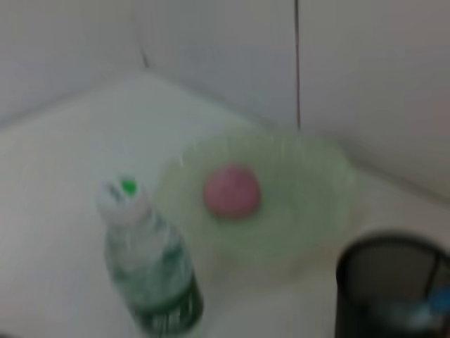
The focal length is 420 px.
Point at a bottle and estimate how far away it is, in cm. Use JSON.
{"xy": [148, 281], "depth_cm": 29.8}
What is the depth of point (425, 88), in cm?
40.1
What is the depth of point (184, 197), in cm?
50.0
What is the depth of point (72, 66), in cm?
74.7
